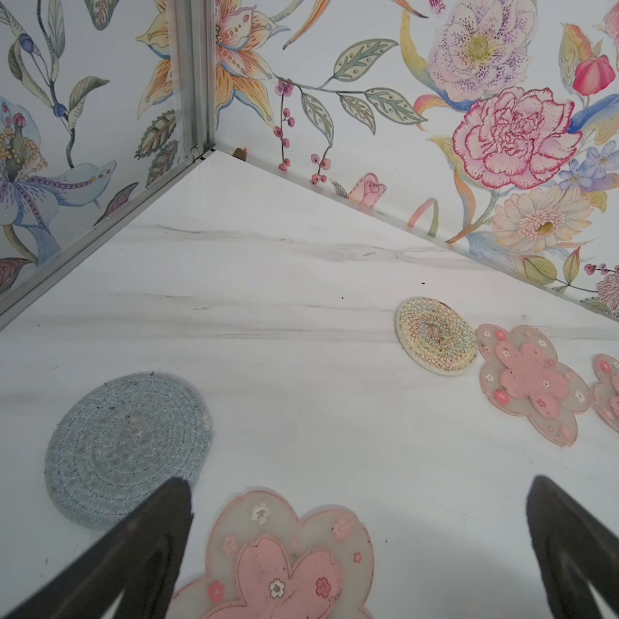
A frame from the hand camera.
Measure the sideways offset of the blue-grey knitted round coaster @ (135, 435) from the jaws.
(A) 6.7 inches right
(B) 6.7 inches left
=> (B)
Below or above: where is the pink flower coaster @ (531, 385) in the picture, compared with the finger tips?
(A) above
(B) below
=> (A)
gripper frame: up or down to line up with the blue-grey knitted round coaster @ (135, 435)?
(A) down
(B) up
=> (A)
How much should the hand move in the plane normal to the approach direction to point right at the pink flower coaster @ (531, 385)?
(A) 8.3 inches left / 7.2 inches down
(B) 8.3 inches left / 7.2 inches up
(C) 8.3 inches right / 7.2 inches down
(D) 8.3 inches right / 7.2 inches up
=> (C)
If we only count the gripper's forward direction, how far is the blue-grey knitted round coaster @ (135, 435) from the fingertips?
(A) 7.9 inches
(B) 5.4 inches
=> (B)
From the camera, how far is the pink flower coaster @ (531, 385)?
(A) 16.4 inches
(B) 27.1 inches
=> (A)
